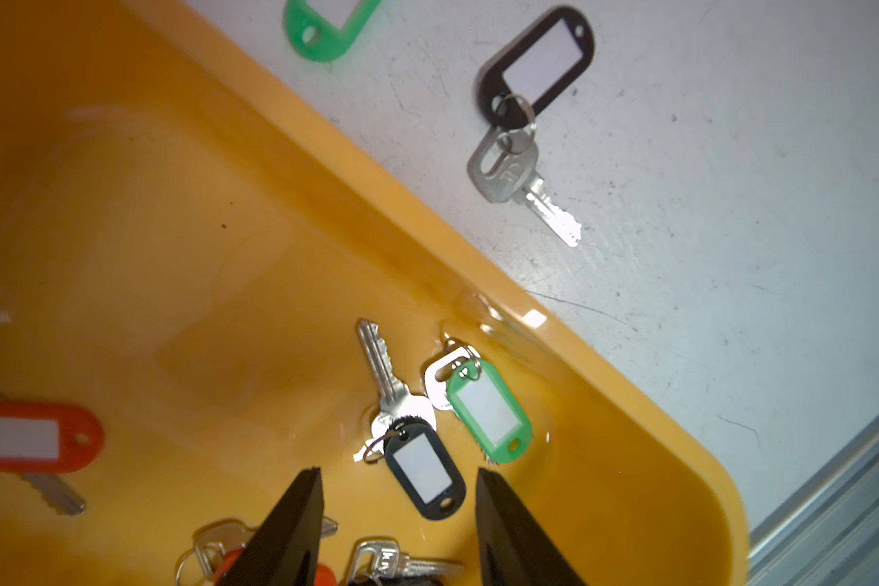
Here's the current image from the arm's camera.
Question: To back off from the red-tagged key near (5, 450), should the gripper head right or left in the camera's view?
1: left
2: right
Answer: 2

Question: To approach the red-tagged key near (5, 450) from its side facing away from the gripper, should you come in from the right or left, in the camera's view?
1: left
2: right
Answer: 1

